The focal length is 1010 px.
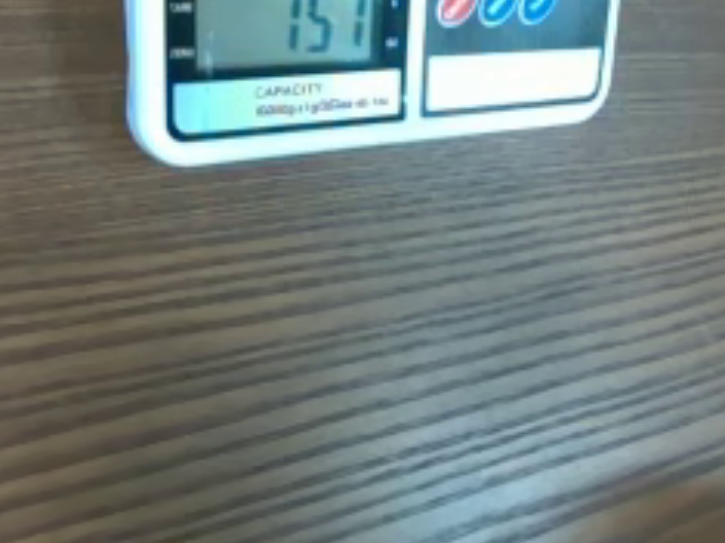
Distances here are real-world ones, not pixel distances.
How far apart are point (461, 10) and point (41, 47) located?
10.9cm

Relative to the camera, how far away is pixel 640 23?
1.079 ft

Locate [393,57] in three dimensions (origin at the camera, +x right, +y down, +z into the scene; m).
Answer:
(0.008, -0.057, 0.260)

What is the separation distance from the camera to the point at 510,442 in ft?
1.095

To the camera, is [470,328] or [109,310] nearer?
[109,310]

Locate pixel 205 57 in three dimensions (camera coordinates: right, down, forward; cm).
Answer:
(-3.7, -5.0, 23.2)

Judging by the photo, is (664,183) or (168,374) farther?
(664,183)

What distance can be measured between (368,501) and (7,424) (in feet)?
0.368

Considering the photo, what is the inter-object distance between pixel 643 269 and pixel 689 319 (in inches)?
1.34

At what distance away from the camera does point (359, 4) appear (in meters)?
0.249

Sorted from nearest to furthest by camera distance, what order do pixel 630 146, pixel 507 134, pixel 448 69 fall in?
1. pixel 448 69
2. pixel 507 134
3. pixel 630 146

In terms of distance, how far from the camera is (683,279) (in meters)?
0.365

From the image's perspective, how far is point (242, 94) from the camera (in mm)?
240

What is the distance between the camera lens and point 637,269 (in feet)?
1.152

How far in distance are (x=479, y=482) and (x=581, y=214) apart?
3.70 inches

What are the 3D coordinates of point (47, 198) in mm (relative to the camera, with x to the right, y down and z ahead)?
(-74, -17, 237)

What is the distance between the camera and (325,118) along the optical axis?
255 mm

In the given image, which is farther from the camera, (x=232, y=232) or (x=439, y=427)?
(x=439, y=427)

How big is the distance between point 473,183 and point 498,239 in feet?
0.069

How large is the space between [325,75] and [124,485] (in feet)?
0.384

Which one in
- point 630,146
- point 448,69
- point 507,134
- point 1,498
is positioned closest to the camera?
point 1,498

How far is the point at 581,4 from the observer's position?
0.947 ft

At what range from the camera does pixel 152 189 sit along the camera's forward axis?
25.0cm
